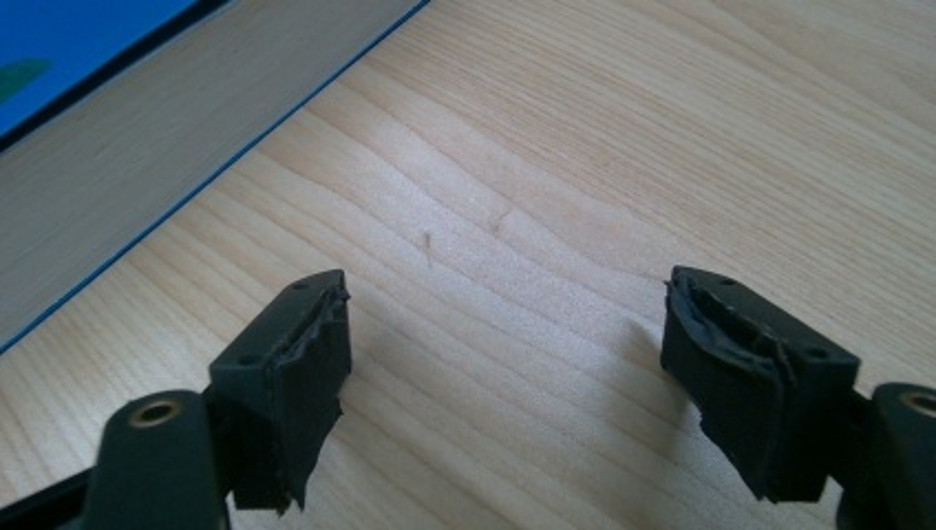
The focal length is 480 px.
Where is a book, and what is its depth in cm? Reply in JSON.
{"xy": [111, 164], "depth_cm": 10.3}
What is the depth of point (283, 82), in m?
0.130
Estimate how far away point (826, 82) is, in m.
0.146
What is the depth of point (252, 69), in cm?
12.0
